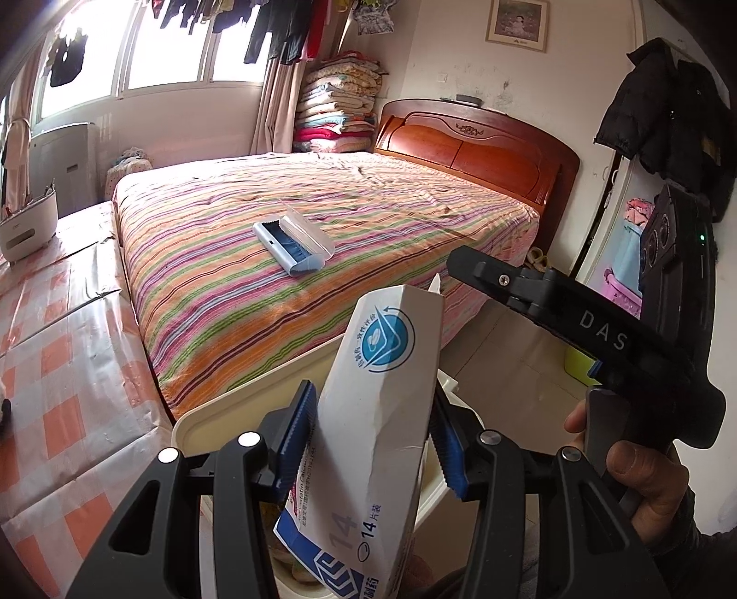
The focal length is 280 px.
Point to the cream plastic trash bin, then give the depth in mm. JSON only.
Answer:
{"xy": [202, 424], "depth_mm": 176}

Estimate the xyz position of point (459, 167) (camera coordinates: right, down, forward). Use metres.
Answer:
(0.661, -1.063, 1.800)

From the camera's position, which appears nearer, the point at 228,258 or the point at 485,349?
the point at 228,258

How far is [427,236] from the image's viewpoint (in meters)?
0.582

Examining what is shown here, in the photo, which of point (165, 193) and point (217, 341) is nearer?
point (217, 341)

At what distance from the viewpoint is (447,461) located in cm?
7.8

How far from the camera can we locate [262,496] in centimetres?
6.1

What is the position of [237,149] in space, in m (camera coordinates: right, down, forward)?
(-1.267, -1.580, 2.202)

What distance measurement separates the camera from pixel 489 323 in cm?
123.3

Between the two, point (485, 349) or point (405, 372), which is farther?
point (485, 349)

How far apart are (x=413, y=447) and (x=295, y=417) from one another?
4.1cm

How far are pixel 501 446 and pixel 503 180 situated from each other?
6.669ft

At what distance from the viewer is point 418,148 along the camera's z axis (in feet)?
6.426

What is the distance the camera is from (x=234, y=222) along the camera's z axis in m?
0.465

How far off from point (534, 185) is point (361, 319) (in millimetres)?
1988

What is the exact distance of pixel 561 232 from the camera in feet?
5.349

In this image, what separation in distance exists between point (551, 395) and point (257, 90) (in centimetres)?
322.5

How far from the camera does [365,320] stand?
104 mm
